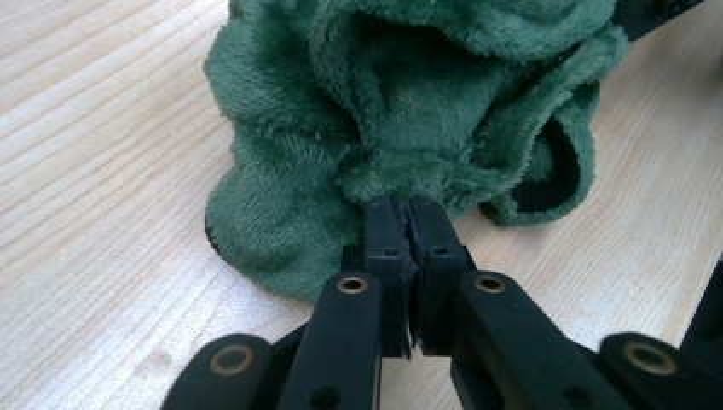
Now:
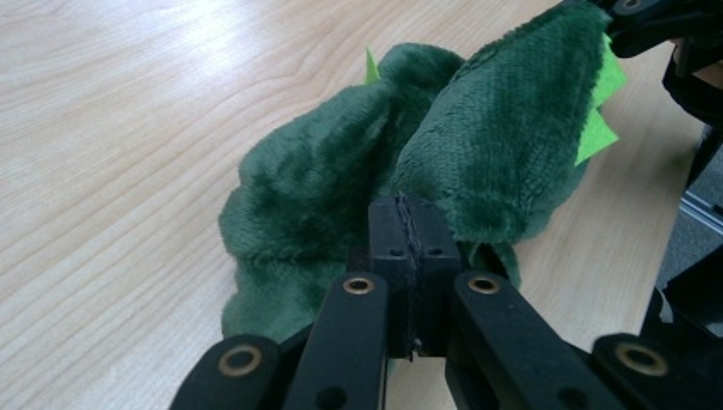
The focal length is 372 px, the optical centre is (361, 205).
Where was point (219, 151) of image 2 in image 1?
[205, 1]
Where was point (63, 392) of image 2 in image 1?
[0, 273]
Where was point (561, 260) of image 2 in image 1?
[629, 168]
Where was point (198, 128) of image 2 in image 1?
out of view
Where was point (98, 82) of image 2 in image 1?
out of view
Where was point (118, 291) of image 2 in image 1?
[71, 160]
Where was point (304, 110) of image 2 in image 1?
out of view
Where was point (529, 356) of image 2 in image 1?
on the gripper
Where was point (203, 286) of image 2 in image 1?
[180, 162]
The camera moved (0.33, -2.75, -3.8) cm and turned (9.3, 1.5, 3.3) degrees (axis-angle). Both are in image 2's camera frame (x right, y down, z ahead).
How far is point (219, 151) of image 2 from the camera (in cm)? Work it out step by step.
Match in image 1: (205, 1)
Lens distortion: small
With the camera's turn undone = (205, 1) rotated by (-9.3, -1.5, -3.3) degrees = (195, 81)
Parallax in y = 81 - 151 = -70 px
Pixels from centre = 81 - 205 = -124 px
Depth = (focal length × move down - pixels from centre × move ahead) / parallax = (372 × (-2.75) - (-124) × (-3.8)) / (-70) = (-1023 - 471.2) / (-70) = -1494.2 / (-70) = 21.3 cm
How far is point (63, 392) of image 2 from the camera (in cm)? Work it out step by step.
Match in image 1: (0, 273)
Lens distortion: small
With the camera's turn undone = (0, 273) rotated by (-9.3, -1.5, -3.3) degrees = (-32, 364)
Parallax in x = -32 - 63 = -95 px
Pixels from centre = -32 - 361 = -393 px
Depth = (focal length × move right - pixels from centre × move ahead) / parallax = (372 × 0.33 - (-393) × (-3.8)) / (-95) = (122.76 - 1493.4) / (-95) = -1370.64 / (-95) = 14.4 cm
